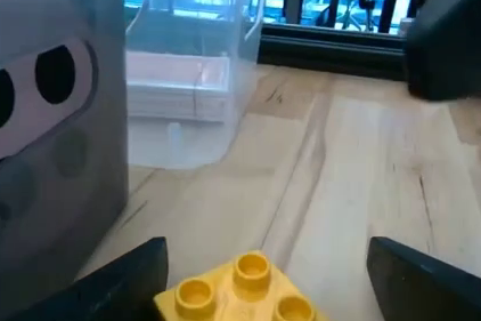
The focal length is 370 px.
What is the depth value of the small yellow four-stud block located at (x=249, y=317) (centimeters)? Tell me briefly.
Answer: The depth is 8.2 centimeters.
